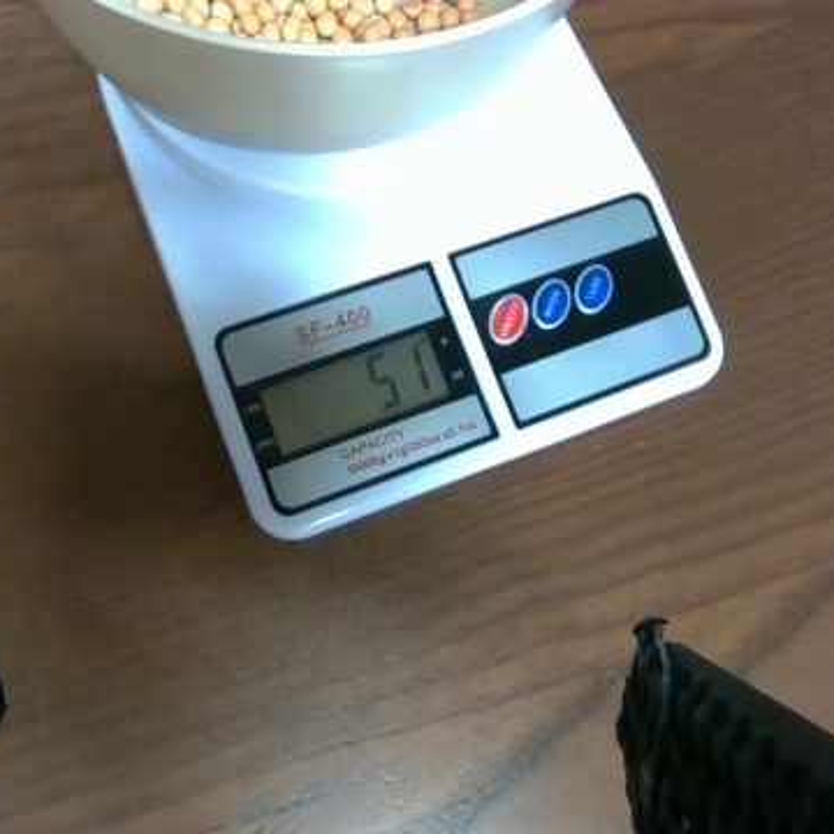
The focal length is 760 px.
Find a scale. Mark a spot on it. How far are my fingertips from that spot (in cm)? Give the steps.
Where the fingertips would meet: pixel (309, 685), depth ≈ 9.5 cm
Scale: pixel (436, 290), depth ≈ 22.1 cm
Forward = object depth - fingertip depth = 22.1 - 9.5 = 12.6 cm
Right of the fingertips ≈ 3.6 cm
Down from the fingertips ≈ -7.1 cm
Distance = sqrt(forward^2 + right^2 + down^2) = sqrt(12.6^2 + 3.6^2 + (-7.1)^2) = 14.9 cm
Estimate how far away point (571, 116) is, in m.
0.235
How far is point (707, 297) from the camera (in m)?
0.248
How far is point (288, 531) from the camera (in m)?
0.208
